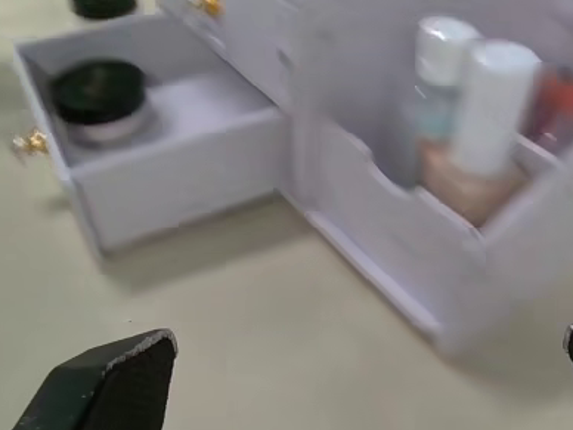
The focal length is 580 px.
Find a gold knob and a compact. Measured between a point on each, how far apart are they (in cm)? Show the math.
Gold knob: at (207, 2), depth ≈ 28.8 cm
Compact: at (99, 98), depth ≈ 31.6 cm
Offset across the image ≈ 7.6 cm
Depth offset = 31.6 − 28.8 = 2.8 cm
Straight-line distance = √(offset across the image² + depth offset²) = √(7.6² + 2.8²) = 8.1 cm
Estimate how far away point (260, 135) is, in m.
0.289
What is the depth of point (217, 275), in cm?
28.8
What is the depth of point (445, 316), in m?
0.247
